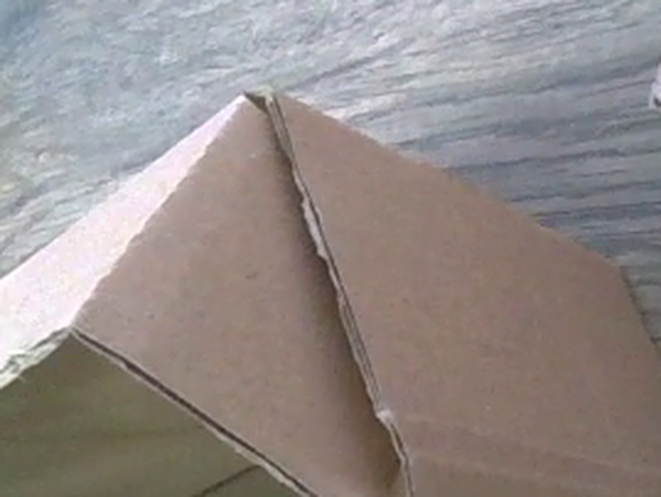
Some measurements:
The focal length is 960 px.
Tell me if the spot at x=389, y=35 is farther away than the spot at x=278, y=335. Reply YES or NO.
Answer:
YES
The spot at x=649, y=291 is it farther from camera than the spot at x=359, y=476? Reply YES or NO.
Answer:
YES
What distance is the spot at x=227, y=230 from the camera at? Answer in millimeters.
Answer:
approximately 119 mm
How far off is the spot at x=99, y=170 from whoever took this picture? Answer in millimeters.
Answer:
approximately 356 mm
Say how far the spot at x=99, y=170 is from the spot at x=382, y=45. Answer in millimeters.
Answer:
approximately 134 mm
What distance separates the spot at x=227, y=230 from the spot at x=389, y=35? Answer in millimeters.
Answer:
approximately 156 mm
